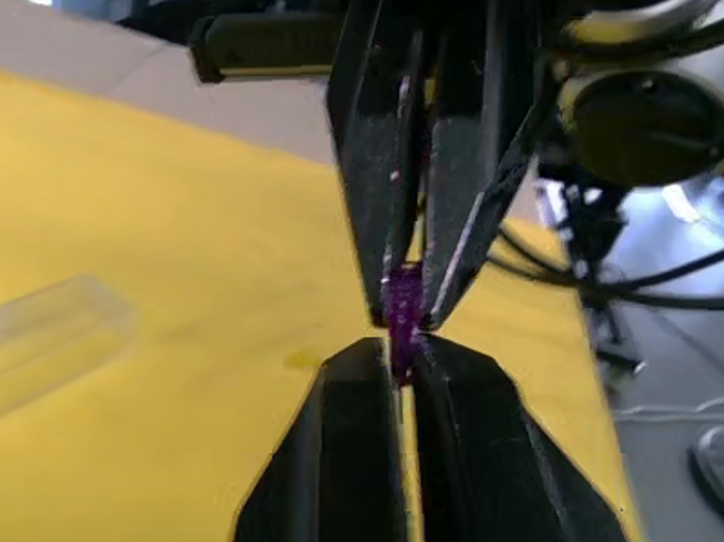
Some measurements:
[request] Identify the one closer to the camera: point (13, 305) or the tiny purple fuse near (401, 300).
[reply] The tiny purple fuse near (401, 300) is closer.
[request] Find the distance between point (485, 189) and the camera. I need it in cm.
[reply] I'd say 9.6 cm.
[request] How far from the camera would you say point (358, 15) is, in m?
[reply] About 0.127 m.
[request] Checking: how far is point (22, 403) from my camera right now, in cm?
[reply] 27.8 cm.
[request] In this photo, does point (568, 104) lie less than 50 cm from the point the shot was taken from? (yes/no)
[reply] Yes.
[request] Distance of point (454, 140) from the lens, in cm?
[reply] About 10.0 cm from the camera.
